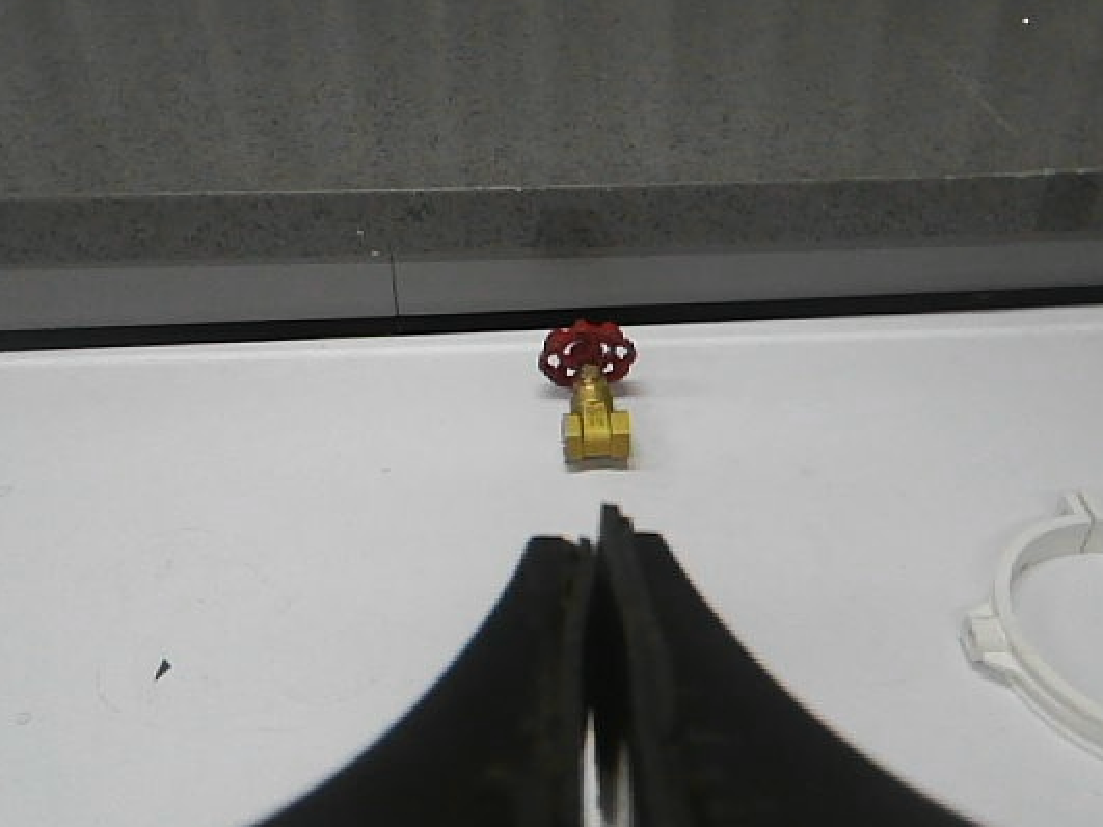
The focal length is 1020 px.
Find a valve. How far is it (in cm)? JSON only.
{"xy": [586, 356], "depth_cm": 54.0}
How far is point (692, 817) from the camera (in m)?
0.066
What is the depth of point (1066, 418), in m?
0.546
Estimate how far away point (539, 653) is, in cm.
9.1
